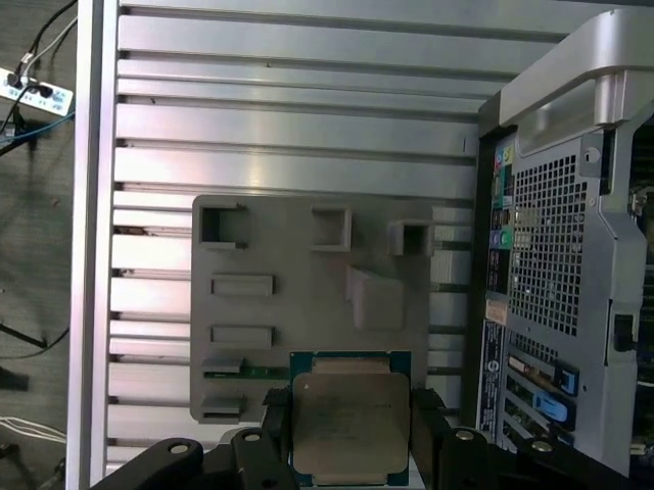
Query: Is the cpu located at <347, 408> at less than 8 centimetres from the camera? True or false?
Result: false
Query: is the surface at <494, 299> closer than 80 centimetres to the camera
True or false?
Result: true
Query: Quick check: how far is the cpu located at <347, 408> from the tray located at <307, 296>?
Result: 22.8 centimetres
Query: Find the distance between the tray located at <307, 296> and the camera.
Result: 36.8 centimetres
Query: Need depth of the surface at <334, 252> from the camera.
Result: 36.7 centimetres
